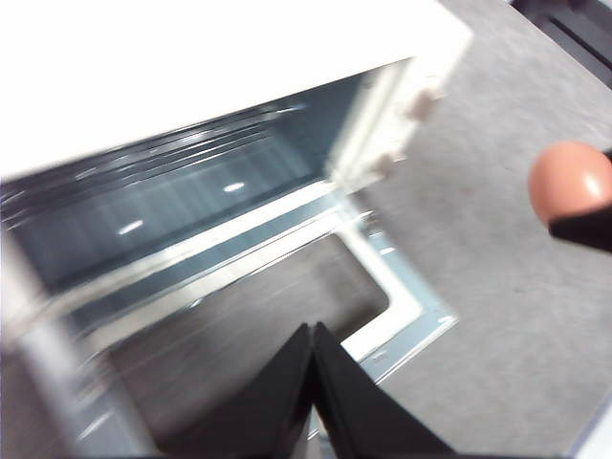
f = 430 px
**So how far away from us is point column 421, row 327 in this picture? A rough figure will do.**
15 inches

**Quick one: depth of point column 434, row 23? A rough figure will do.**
13 inches

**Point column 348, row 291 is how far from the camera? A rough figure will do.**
17 inches

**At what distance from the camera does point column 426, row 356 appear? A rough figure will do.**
16 inches

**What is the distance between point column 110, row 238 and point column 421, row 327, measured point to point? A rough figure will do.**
11 inches

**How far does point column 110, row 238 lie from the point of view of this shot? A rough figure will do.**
15 inches

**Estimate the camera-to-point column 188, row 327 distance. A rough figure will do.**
14 inches

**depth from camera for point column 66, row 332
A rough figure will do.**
13 inches

